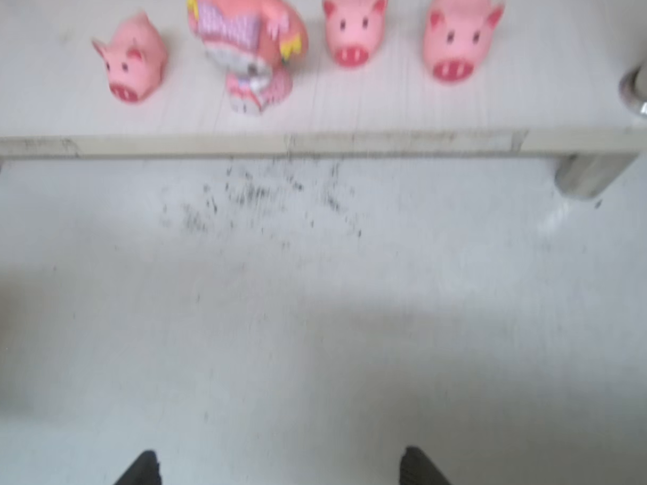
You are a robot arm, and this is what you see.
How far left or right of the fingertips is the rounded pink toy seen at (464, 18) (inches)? 3.7 inches right
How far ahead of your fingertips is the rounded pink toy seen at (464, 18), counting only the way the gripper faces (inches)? 5.8 inches
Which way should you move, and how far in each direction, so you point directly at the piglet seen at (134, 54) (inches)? 3.4 inches left; 3.9 inches up
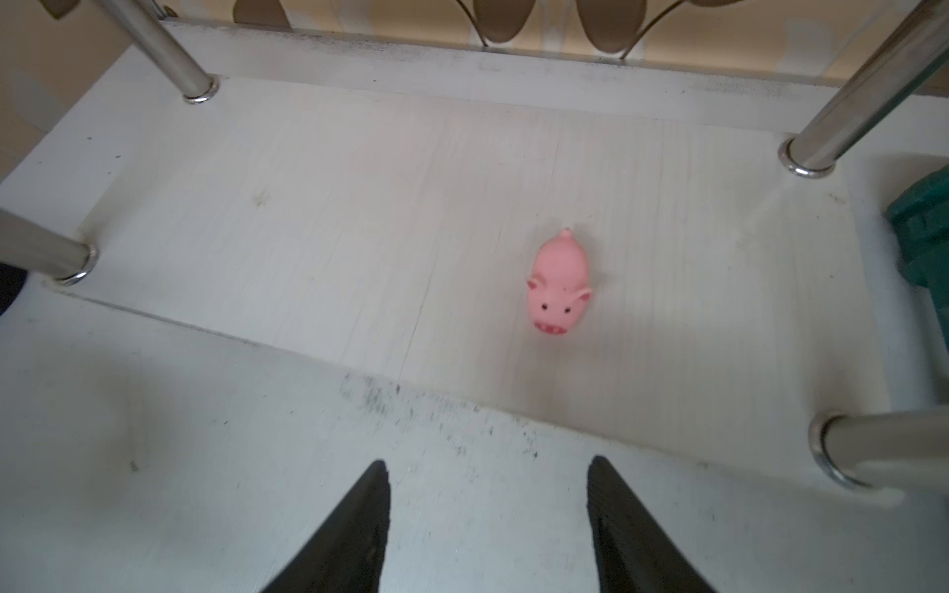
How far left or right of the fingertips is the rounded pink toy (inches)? 1.5 inches right
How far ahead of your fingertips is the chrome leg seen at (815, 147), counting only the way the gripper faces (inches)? 5.8 inches
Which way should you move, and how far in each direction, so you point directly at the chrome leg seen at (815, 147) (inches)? 7.6 inches right; 2.8 inches up
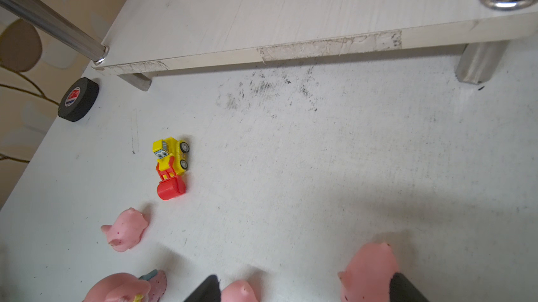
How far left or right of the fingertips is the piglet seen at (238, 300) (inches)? 1.9 inches left
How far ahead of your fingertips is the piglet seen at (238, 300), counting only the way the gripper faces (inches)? 1.8 inches
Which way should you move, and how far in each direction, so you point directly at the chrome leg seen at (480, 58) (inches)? 5.2 inches right; 3.3 inches up
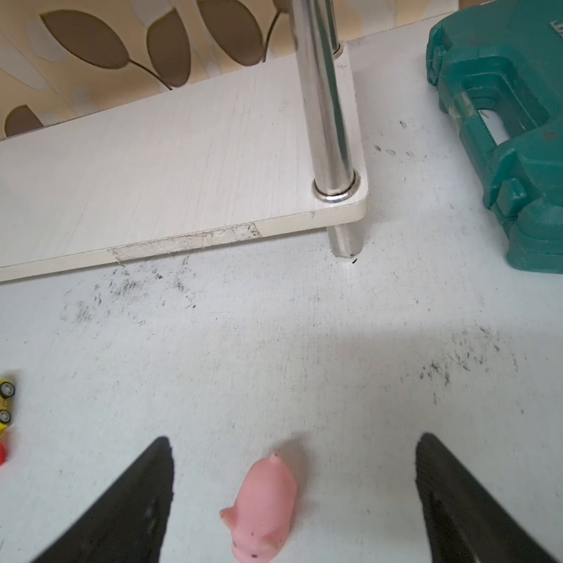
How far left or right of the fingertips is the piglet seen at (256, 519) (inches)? 0.7 inches left
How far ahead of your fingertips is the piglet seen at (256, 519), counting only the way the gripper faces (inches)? 1.2 inches
